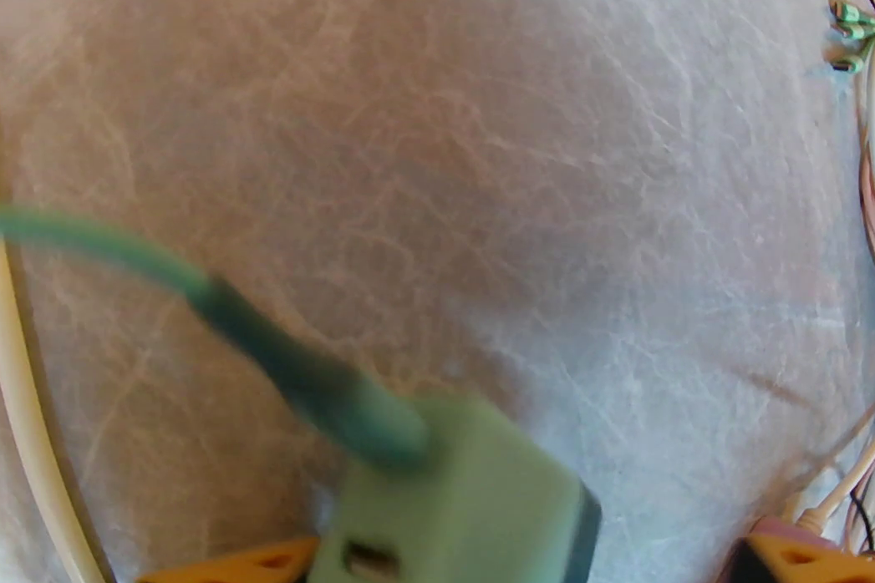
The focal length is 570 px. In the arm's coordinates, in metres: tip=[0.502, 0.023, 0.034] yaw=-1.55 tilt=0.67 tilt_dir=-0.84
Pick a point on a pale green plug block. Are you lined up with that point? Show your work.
Pale green plug block: pixel (463, 528)
Going straight down, the gripper lands at: (491, 540)
Gap right in the picture ~ -0.013 m
Gap up in the picture ~ 0.012 m
Picture right, in the arm's axes = (cos(yaw), sin(yaw)) = (cos(-1.55), sin(-1.55)) = (0.021, -1.000)
Picture up, in the arm's axes = (-sin(yaw), cos(yaw)) = (1.000, 0.021)
Move = gap right * picture right + gap up * picture up = -0.013 * (0.021, -1.000) + 0.012 * (1.000, 0.021) = (0.012, 0.013) m
Target = tip + move = (0.502, 0.023) + (0.012, 0.013) = (0.514, 0.036) m
Distance to move = sqrt(0.012**2 + 0.013**2) = 0.018 m
Lined up (within 0.02 m)? 0.018 < 0.02, so yes
